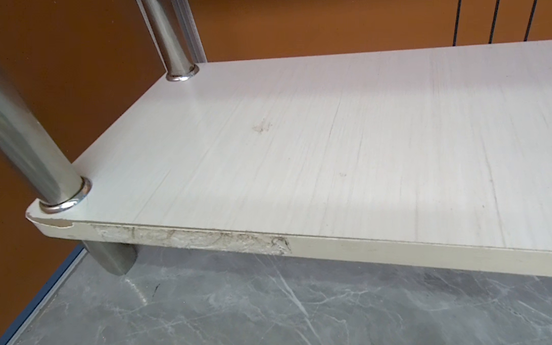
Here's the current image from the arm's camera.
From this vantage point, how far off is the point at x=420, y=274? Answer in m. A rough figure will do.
roughly 0.20 m

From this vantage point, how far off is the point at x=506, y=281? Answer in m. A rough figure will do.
roughly 0.18 m

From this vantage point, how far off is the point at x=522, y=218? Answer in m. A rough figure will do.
roughly 0.14 m

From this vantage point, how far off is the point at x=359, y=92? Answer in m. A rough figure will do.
roughly 0.26 m

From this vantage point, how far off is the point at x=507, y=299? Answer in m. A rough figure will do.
roughly 0.17 m

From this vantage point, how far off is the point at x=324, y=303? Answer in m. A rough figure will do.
roughly 0.20 m

